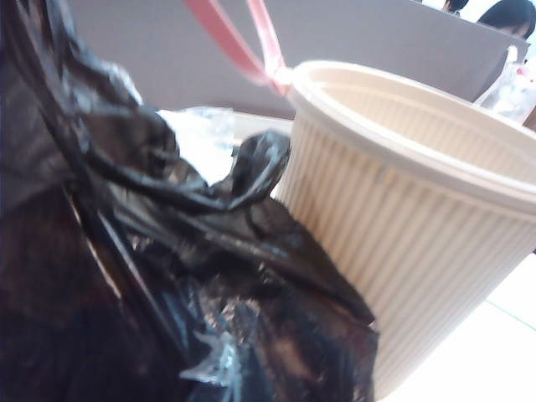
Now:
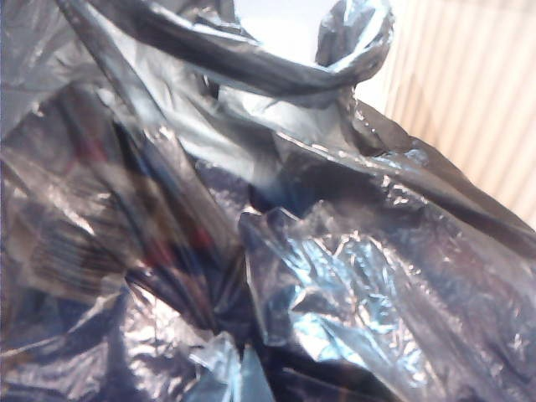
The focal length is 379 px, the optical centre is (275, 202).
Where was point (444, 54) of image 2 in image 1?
[322, 172]
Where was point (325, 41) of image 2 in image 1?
[241, 160]
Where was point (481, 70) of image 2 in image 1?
[342, 191]
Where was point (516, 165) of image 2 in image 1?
[359, 253]
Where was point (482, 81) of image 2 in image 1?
[342, 197]
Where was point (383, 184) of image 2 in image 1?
[259, 269]
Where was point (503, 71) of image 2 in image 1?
[353, 196]
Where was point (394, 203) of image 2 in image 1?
[264, 282]
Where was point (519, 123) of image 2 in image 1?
[361, 229]
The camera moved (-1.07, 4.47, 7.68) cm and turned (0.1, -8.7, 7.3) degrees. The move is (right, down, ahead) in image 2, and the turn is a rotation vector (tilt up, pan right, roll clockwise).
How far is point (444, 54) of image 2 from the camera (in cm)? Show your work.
In image 1: (322, 172)
Lens distortion: small
Without the rotation = (322, 172) rotated by (-0.1, 8.7, -7.3) degrees = (378, 162)
Parallax in y = 162 - 54 = 108 px
Pixels from centre = 162 - 202 = -40 px
Depth = (focal length · move down - pixels from centre · move ahead) / parallax = (379 · 4.47 - (-40) · 7.68) / 108 = (1694.13 - (-307.2)) / 108 = 2001.33 / 108 = 18.5 cm
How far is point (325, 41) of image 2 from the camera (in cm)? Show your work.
In image 1: (241, 160)
Lens distortion: small
Without the rotation = (241, 160) rotated by (-0.1, 8.7, -7.3) degrees = (294, 162)
Parallax in y = 162 - 41 = 121 px
Pixels from centre = 162 - 202 = -40 px
Depth = (focal length · move down - pixels from centre · move ahead) / parallax = (379 · 4.47 - (-40) · 7.68) / 121 = (1694.13 - (-307.2)) / 121 = 2001.33 / 121 = 16.5 cm
